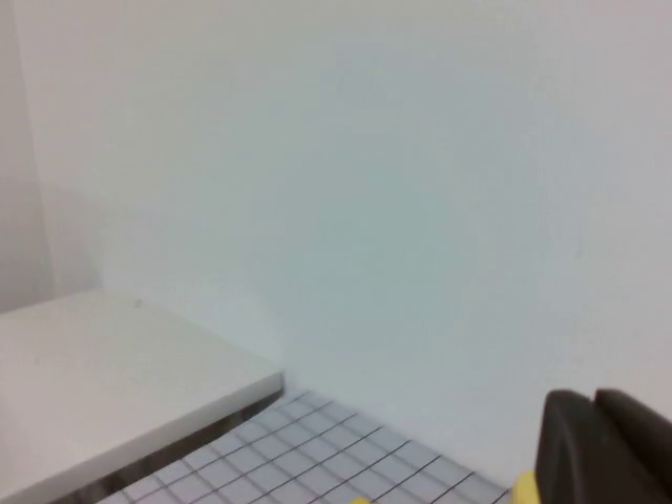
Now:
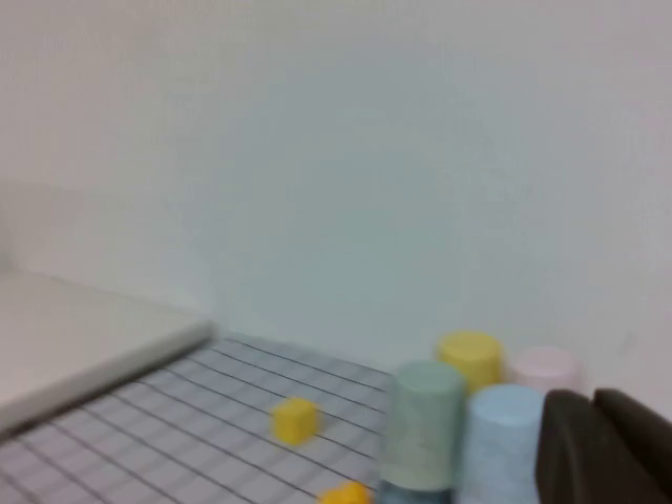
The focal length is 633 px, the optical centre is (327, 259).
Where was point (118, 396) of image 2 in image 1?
[186, 462]
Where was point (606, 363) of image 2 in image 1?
out of view
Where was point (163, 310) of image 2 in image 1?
[236, 355]
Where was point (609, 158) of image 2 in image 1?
out of view
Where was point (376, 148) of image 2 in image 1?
[462, 231]
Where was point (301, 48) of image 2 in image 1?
[388, 118]
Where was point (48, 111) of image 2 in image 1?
[136, 145]
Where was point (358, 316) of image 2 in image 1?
[434, 398]
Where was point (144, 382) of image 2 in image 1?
[212, 448]
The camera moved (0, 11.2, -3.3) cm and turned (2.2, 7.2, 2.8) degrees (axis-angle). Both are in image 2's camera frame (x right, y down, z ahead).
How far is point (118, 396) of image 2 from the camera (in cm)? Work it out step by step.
Match in image 1: (186, 462)
Lens distortion: small
With the camera's turn undone = (186, 462) rotated by (-2.2, -7.2, -2.8) degrees = (108, 506)
Shift in y = 506 - 396 = 110 px
Pixels from centre = 506 - 259 = 247 px
Depth = (focal length * move down - pixels from centre * move ahead) / shift = (633 * 11.2 - 247 * (-3.3)) / 110 = (7089.6 - (-815.1)) / 110 = 7904.7 / 110 = 71.9 cm
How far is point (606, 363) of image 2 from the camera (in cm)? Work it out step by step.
Match in image 1: out of view, so can't triangulate
Depth: about 58.2 cm
